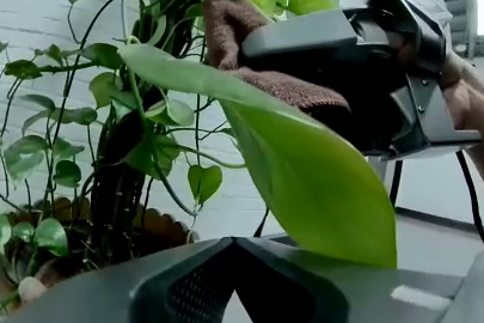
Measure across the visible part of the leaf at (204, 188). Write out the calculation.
True size: about 6.8 cm
Opposite edges: (204, 168), (204, 201)
Size in the image = 201 - 168 = 33 px
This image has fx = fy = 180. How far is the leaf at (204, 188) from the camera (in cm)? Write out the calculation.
Depth = focal length * true size / size in the image = 180 * 6.8 / 33 = 37.1 cm
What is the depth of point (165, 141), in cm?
28.7
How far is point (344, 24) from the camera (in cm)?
9.0
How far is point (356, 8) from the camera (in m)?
0.092
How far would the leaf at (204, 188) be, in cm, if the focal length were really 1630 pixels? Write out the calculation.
Depth = focal length * true size / size in the image = 1630 * 6.8 / 33 = 335.9 cm
